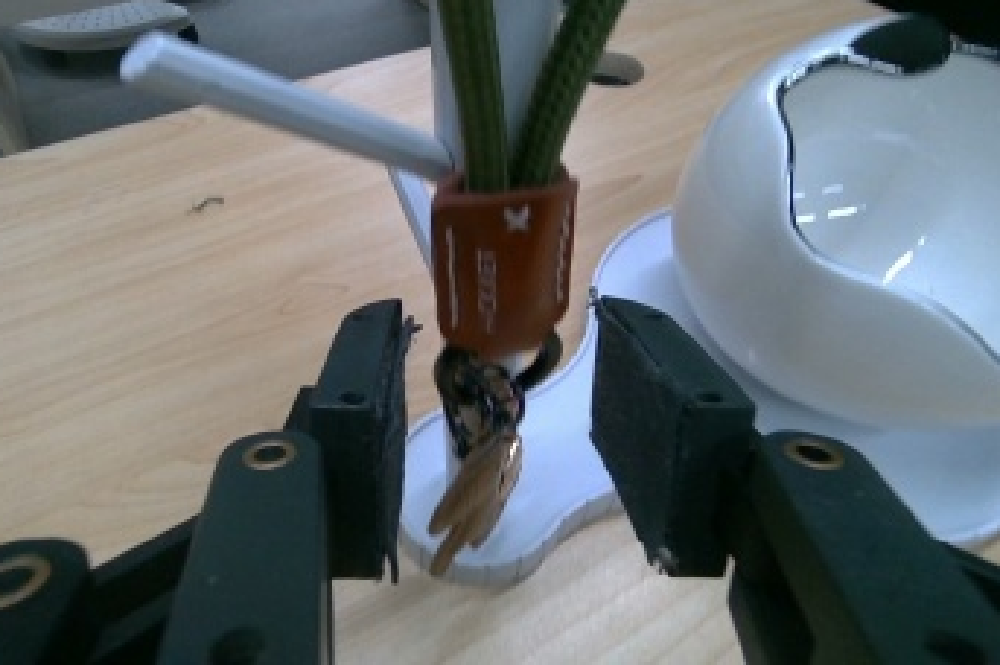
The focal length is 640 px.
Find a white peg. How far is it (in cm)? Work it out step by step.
Pixel: (287, 103)
Opposite edges: (127, 53), (450, 161)
Apparent size = sqrt((450 - 127)**2 + (161 - 53)**2) = 341 px
Actual size ~ 5.2 cm
Distance from the camera = focal length * actual size / apparent size = 640 * 5.2 / 341 = 9.8 cm
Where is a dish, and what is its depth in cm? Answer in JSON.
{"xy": [899, 228], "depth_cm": 24.1}
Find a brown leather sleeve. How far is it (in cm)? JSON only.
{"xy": [502, 266], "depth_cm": 11.0}
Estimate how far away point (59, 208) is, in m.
0.32
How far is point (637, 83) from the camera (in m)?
0.41
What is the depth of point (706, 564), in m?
0.08
